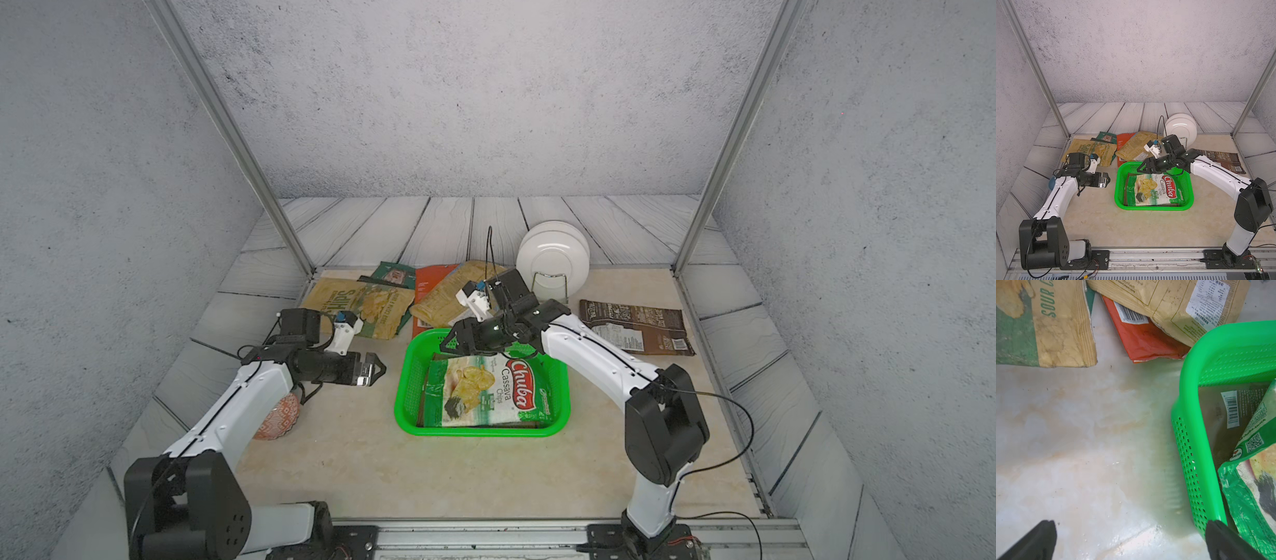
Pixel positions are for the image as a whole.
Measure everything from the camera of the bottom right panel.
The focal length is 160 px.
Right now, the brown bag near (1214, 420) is 211 millimetres from the gripper tips.
